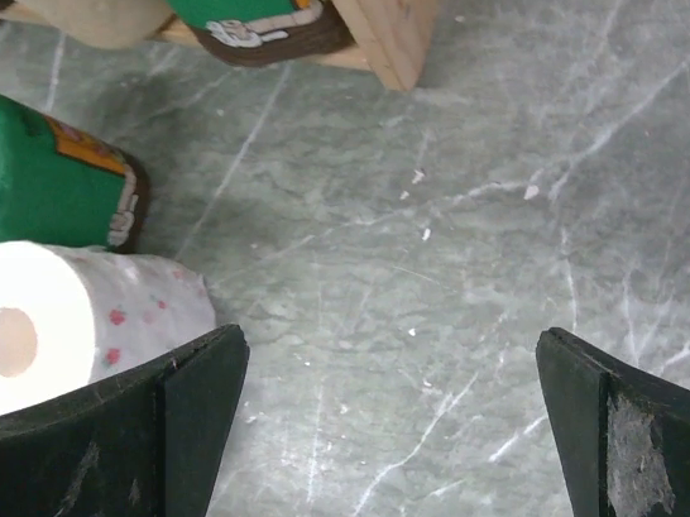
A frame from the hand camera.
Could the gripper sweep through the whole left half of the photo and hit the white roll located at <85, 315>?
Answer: yes
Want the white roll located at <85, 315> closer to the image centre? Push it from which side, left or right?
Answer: left
